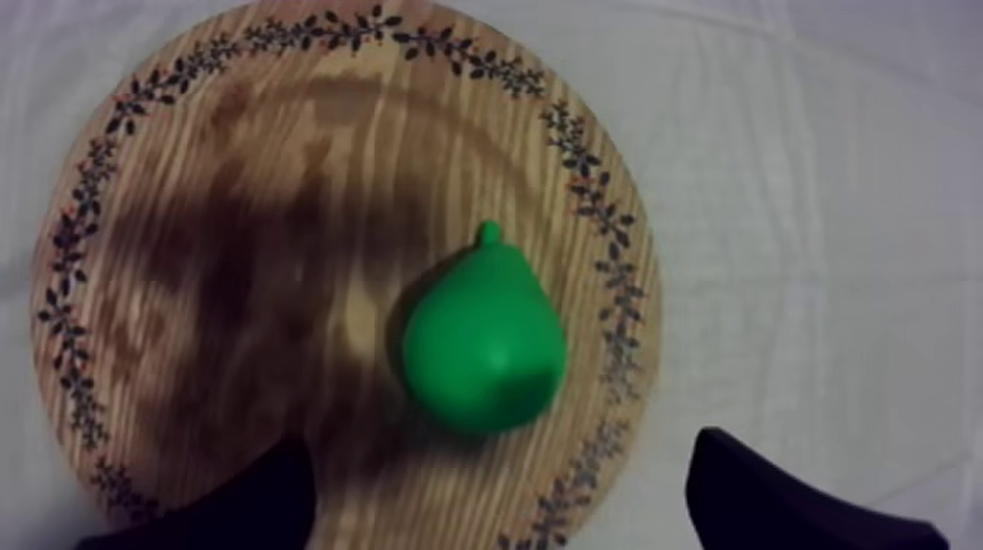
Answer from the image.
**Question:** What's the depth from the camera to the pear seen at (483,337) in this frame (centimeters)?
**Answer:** About 21.6 centimeters from the camera.

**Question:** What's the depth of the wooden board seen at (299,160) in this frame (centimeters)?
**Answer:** About 25.6 centimeters from the camera.

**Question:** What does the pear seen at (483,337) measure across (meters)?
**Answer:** I'd say 0.066 meters.

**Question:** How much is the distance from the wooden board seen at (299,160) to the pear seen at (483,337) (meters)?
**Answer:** Roughly 0.126 meters.

